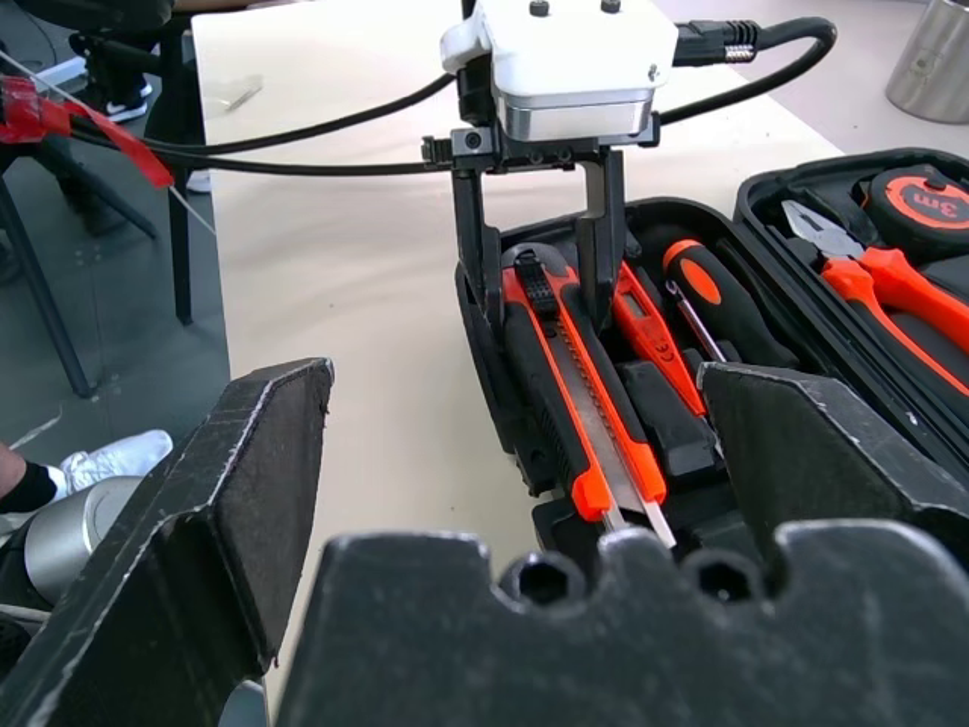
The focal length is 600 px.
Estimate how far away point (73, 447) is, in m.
1.063
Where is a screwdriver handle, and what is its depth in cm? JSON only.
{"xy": [718, 296], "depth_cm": 26.4}
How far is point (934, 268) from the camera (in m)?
0.271
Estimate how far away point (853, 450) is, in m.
0.064
